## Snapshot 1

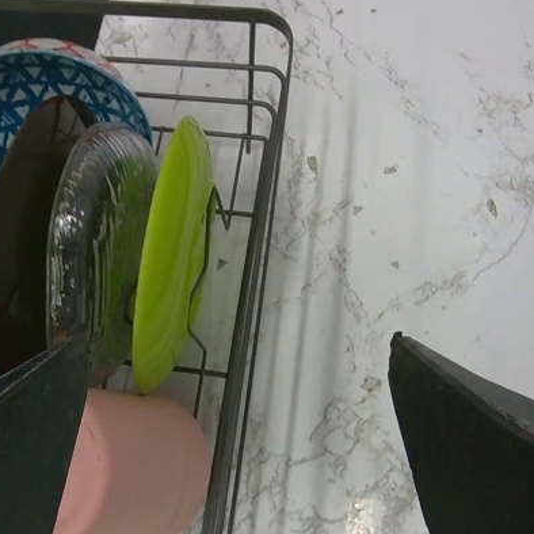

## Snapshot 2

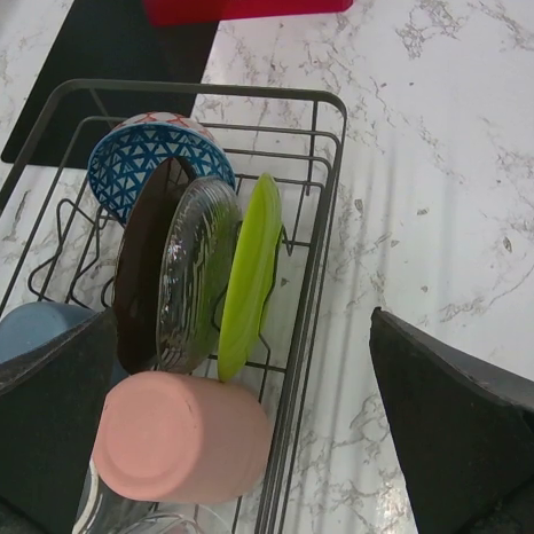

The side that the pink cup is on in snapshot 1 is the left.
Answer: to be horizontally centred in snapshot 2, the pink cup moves right.
